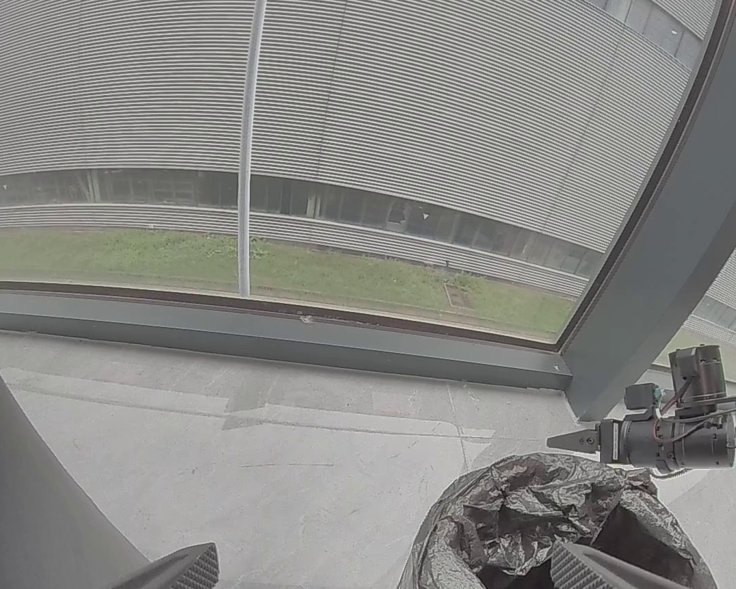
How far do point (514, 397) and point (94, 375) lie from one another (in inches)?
27.60

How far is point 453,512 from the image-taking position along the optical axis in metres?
0.160

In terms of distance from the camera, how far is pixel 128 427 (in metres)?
0.397

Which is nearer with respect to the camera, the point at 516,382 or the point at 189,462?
the point at 189,462

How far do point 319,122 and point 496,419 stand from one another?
0.524 meters

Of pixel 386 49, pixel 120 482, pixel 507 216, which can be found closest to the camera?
pixel 120 482

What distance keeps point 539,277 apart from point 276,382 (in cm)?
48.4

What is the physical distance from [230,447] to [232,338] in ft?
0.576

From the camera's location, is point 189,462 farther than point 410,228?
No

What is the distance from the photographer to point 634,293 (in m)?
0.510

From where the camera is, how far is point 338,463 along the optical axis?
1.374ft

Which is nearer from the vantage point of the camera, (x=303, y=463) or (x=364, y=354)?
(x=303, y=463)

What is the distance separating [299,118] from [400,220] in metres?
0.208

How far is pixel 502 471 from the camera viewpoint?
0.186m

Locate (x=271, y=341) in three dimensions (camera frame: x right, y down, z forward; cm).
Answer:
(-14.8, 6.8, 53.5)

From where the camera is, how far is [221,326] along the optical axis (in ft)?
1.757

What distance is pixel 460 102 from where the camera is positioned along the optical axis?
0.472 metres

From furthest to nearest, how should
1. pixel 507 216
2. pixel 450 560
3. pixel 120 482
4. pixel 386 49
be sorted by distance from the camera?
pixel 507 216, pixel 386 49, pixel 120 482, pixel 450 560

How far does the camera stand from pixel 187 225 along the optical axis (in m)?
0.534

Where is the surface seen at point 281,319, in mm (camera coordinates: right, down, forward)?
(-141, 39, 575)

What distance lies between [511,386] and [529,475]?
1.495ft

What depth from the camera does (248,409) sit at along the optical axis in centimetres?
46.4

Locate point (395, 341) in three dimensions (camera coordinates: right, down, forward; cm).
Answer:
(4.5, 7.7, 58.4)
